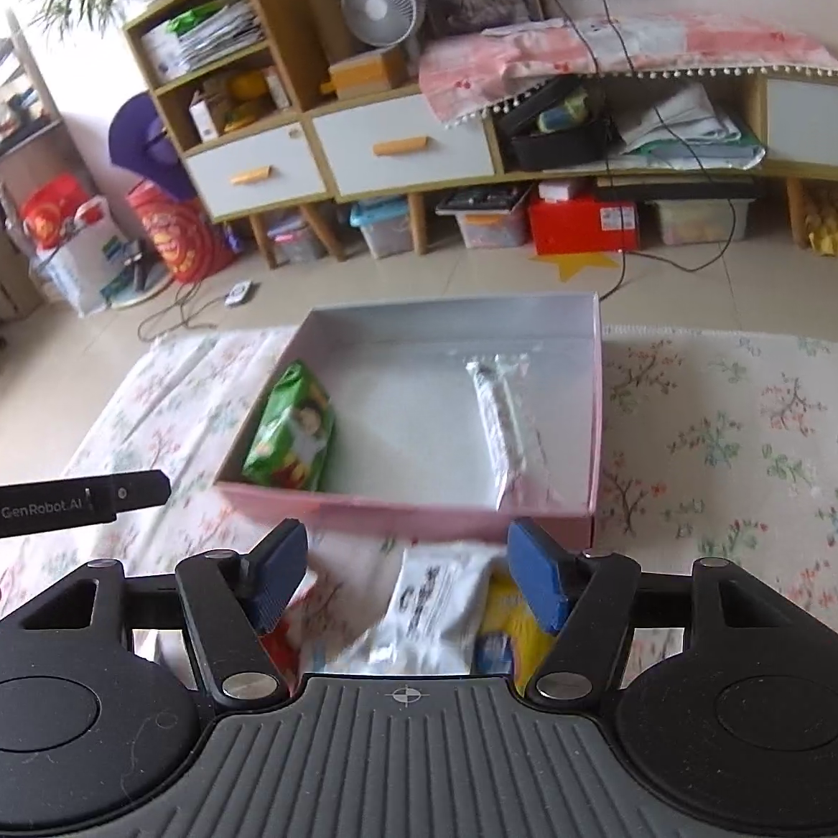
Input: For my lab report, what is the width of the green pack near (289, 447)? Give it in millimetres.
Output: 52 mm.
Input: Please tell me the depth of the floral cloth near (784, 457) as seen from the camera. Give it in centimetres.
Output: 28.7 cm.
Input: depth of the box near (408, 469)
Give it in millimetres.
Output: 370 mm.
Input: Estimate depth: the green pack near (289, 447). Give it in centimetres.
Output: 34.8 cm.
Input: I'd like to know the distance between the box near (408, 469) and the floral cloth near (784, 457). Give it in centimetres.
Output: 25.9 cm.
